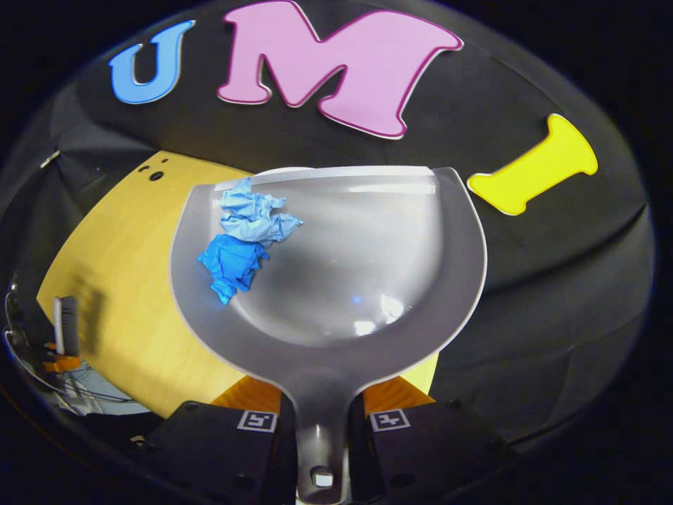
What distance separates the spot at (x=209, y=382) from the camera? 29.3 cm
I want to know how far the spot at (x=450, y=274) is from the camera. 12.5 cm
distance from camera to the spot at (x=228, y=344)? 10.5 cm
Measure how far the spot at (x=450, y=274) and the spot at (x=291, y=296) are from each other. 10.3 cm
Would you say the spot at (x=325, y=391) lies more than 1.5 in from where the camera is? yes
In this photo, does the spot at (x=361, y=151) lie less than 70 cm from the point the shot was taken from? yes
